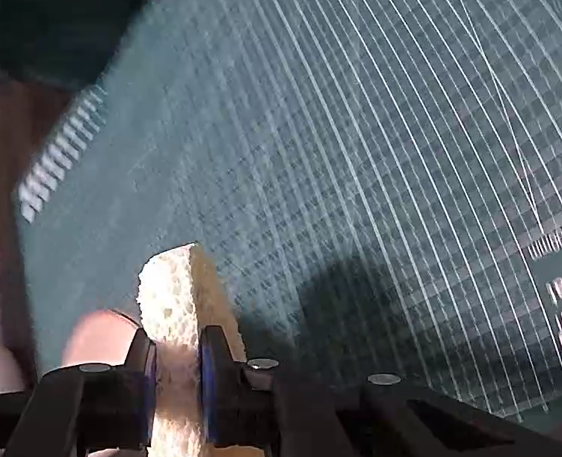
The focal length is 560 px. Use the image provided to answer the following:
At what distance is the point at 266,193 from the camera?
253 millimetres

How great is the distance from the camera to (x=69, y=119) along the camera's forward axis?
40.6 cm

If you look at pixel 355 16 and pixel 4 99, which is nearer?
pixel 355 16

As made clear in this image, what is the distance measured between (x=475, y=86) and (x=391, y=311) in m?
0.087

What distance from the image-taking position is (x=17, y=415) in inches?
3.02

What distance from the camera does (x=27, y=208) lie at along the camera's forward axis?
46.0cm

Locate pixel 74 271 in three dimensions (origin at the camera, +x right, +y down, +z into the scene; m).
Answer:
(-0.149, 0.032, 0.382)

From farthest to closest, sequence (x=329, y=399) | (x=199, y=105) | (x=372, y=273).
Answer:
(x=199, y=105), (x=372, y=273), (x=329, y=399)

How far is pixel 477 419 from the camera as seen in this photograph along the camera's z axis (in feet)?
0.252

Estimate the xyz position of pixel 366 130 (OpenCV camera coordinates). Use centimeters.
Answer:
(3.4, -3.8, 21.4)

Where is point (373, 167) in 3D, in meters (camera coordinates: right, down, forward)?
(0.036, -0.023, 0.213)

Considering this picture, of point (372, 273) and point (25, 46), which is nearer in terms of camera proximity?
point (372, 273)

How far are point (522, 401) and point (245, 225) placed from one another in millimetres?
149

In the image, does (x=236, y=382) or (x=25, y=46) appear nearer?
(x=236, y=382)

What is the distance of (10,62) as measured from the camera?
33.1 cm

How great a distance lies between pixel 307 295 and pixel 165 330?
119 mm

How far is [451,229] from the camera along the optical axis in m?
0.188

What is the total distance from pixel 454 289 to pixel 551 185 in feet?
0.162

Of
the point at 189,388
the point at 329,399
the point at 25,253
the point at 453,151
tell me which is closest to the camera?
the point at 329,399

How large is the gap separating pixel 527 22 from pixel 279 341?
0.165 metres

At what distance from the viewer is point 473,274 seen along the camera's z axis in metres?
0.182

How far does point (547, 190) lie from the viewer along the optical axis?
16.3cm

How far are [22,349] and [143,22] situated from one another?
30.9 centimetres
